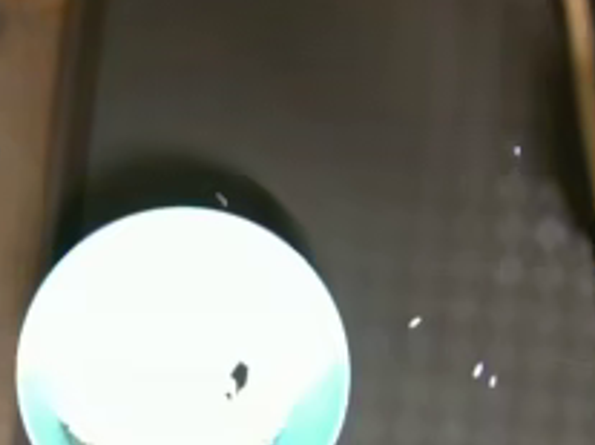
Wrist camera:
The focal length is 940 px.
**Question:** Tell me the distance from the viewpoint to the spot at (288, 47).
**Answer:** 0.409 m.

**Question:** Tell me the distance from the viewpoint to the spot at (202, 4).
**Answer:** 0.404 m.

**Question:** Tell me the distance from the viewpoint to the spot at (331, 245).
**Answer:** 0.398 m.

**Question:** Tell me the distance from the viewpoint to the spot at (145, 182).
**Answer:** 0.386 m.

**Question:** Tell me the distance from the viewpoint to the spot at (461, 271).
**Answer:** 0.407 m.

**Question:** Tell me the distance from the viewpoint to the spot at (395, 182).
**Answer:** 0.408 m.

